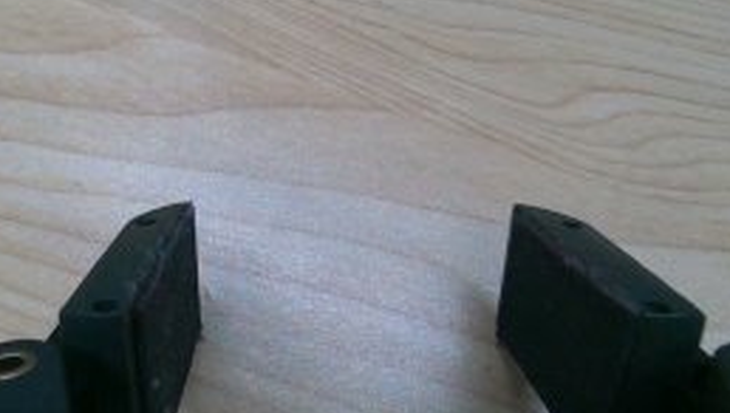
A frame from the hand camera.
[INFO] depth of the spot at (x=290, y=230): 0.121 meters
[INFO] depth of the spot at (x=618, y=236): 0.129 meters
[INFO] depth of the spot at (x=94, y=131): 0.129 meters
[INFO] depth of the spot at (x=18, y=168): 0.122 meters
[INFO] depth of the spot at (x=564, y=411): 0.083 meters
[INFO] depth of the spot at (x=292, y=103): 0.138 meters
